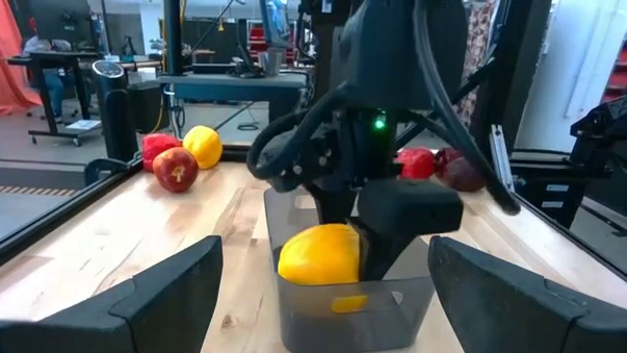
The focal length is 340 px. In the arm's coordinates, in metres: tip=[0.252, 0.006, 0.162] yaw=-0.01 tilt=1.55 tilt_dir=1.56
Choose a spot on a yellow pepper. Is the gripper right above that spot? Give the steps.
Yellow pepper: pixel (319, 256)
Spot straight below the gripper: below the image
Offset right in the image ≈ 0.011 m
Offset up in the image ≈ 0.137 m
Image right, in the arm's axes = (cos(yaw), sin(yaw)) = (cos(-0.01), sin(-0.01)) = (1.000, -0.010)
Image up, in the arm's axes = (-sin(yaw), cos(yaw)) = (0.010, 1.000)
Move = offset right · image right + offset up · image up = 0.011 · (1.000, -0.010) + 0.137 · (0.010, 1.000) = (0.012, 0.137) m
Target = tip + move = (0.252, 0.006) + (0.012, 0.137) = (0.264, 0.143) m
Length of the move = √(0.012² + 0.137²) = 0.138 m
Lined up (within 0.02 m)? 0.138 ≥ 0.02, so no
